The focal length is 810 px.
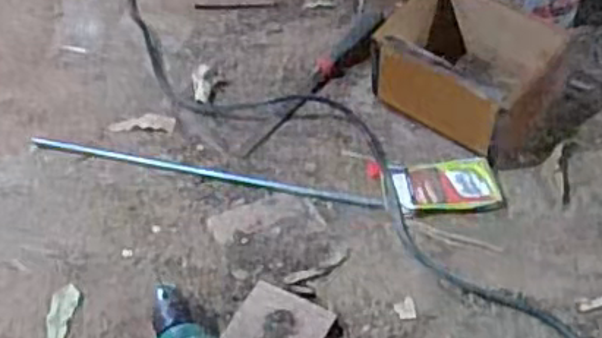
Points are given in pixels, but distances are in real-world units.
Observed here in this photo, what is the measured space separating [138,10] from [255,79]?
9.34 inches

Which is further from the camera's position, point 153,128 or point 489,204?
point 153,128

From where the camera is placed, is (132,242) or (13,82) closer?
(132,242)

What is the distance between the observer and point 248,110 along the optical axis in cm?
93.0

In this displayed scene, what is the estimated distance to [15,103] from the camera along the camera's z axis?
3.254 feet

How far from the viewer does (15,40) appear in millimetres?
1097

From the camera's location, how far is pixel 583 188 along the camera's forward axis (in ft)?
2.757

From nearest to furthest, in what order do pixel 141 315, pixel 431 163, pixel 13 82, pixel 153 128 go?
pixel 141 315 → pixel 431 163 → pixel 153 128 → pixel 13 82

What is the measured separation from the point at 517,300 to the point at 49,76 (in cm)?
62.9

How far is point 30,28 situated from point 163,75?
25.4 centimetres

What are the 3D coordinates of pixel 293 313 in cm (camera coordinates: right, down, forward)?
(-0.6, 12.8, 72.1)

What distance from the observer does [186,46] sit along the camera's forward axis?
1.028 m

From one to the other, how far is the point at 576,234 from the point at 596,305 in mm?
89

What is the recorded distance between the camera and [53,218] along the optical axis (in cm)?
83.8

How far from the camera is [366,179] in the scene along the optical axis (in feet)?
2.775

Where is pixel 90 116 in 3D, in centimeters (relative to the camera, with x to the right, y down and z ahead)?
(-24.3, -6.1, 94.6)

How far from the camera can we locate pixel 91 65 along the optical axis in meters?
1.020

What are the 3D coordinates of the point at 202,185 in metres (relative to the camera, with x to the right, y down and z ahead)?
(-0.103, 0.017, 0.857)

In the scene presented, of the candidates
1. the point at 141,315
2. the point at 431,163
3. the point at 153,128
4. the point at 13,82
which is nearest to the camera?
the point at 141,315

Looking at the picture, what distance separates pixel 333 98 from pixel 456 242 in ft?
0.796

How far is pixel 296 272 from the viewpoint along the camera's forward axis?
763mm

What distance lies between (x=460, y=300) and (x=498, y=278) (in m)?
0.045

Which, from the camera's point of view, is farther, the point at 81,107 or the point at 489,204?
the point at 81,107
